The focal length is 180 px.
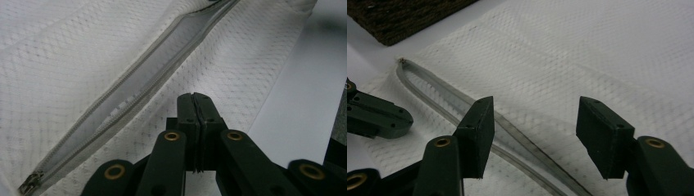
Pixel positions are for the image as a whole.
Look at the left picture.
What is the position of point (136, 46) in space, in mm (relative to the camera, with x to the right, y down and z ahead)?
(-31, -44, 148)

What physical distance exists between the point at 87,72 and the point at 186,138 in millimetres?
103

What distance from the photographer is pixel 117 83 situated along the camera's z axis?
0.120 metres

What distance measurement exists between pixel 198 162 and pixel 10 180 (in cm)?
10.1

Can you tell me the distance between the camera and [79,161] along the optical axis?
0.087 m

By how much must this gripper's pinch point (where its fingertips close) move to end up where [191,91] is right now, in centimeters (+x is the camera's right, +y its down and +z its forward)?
(0.2, -1.2, 1.0)

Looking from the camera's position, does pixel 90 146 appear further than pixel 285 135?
No

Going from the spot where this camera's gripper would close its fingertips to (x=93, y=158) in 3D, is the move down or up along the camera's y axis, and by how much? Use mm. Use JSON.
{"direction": "down", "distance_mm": 23}

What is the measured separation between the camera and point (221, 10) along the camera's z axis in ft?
0.581

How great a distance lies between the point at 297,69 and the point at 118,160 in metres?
0.155

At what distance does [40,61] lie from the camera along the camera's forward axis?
136 mm

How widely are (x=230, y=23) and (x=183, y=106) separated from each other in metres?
0.124

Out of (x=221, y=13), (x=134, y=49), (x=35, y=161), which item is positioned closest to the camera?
(x=35, y=161)

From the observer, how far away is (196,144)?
7.6 cm

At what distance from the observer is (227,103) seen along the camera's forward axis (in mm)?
121

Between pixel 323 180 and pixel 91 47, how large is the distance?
0.163 metres

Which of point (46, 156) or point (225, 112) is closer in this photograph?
point (46, 156)

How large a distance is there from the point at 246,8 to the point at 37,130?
0.695ft

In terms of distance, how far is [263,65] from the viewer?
14.8cm

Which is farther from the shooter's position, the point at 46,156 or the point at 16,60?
the point at 16,60

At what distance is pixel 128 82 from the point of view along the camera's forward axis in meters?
0.122

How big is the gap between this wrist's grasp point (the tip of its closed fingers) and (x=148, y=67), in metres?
0.047

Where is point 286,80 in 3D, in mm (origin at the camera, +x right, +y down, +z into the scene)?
(90, -14, 141)

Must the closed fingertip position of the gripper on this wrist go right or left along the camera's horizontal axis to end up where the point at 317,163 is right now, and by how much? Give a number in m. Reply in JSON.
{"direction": "right", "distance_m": 0.038}

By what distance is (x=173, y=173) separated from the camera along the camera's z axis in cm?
5.2

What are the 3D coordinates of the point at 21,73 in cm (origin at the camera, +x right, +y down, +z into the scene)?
(-11.2, -1.8, 13.0)

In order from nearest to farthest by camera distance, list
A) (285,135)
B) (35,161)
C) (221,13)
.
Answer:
(35,161) < (285,135) < (221,13)
